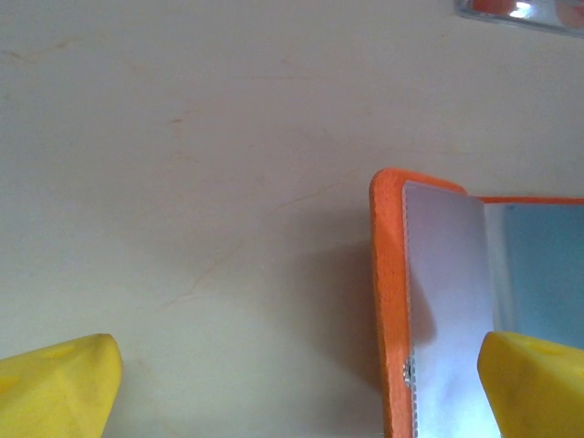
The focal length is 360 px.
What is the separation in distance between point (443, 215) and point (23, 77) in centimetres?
13.8

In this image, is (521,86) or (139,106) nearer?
(139,106)

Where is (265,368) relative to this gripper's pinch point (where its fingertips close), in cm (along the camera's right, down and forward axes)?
(-1.1, 1.5, 2.6)

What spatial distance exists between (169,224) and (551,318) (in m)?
0.151

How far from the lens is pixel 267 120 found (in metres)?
0.130

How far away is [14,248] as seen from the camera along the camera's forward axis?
4.15 inches

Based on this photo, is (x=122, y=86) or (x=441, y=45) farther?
(x=441, y=45)

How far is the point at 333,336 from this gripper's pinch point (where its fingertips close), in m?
0.036

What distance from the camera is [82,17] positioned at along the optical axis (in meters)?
0.118

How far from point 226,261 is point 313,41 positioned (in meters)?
0.090

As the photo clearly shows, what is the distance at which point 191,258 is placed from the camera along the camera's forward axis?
0.386ft

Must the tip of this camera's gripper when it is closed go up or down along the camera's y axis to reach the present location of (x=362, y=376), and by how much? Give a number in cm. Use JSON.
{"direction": "down", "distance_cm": 2.2}

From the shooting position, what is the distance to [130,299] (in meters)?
0.112

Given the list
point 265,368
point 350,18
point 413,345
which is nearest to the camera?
point 413,345

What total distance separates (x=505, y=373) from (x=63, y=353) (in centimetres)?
10.2

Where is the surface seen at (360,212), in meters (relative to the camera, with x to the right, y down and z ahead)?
(0.026, -0.002, 0.135)

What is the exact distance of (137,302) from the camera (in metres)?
0.112

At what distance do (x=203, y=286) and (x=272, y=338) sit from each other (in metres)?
0.029

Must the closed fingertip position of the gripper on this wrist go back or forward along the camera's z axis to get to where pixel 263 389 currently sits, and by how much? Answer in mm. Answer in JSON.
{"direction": "forward", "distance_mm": 25}

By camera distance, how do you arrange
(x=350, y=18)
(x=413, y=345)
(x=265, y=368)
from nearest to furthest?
(x=413, y=345)
(x=265, y=368)
(x=350, y=18)

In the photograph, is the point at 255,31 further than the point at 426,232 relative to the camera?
Yes

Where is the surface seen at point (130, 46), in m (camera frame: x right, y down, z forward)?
(-0.055, -0.058, 0.121)

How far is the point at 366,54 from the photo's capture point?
14.3 cm

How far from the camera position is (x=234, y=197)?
12.4 cm

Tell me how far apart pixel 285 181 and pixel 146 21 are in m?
0.073

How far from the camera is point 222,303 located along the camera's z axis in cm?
11.9

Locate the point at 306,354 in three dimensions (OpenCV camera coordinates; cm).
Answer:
(0.5, 4.7, 12.4)
